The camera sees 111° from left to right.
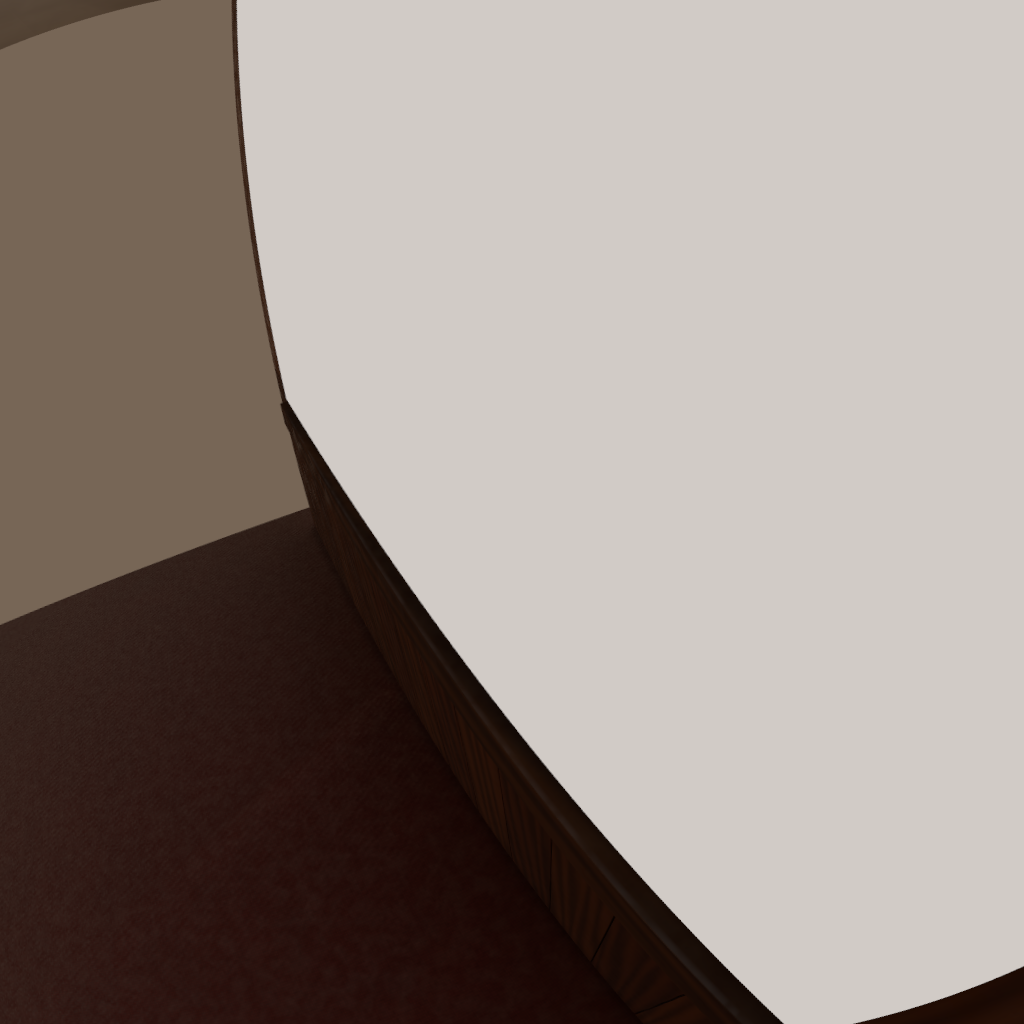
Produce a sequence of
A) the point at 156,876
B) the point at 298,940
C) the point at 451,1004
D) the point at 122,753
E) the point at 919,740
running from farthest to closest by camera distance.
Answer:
the point at 122,753, the point at 156,876, the point at 298,940, the point at 451,1004, the point at 919,740

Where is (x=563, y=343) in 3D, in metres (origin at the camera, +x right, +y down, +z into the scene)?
(0.027, -0.090, 0.271)

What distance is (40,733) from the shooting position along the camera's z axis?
55.00 inches

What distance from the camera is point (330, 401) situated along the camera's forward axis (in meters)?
0.912

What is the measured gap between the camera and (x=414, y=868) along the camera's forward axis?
3.815 feet

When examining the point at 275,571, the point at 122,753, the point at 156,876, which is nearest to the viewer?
the point at 156,876

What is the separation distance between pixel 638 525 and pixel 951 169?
21.5 cm

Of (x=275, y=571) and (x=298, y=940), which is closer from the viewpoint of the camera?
(x=298, y=940)

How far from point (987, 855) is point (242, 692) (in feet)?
6.627

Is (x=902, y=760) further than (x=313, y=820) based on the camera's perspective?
No

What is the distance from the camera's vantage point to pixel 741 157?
0.142m

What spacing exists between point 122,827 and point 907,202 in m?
2.038

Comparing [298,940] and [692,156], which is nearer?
[692,156]

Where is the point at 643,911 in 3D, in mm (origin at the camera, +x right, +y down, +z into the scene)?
(127, 385, 398)

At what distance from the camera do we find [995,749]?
116mm

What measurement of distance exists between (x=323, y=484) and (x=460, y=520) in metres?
0.804

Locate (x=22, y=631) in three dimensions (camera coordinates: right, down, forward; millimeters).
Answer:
(-2566, 626, 1880)

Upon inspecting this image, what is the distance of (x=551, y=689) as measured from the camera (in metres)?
0.444

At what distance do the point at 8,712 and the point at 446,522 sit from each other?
248.6cm

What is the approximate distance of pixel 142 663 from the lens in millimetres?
1772

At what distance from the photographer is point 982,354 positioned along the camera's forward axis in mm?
100

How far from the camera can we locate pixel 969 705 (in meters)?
0.126
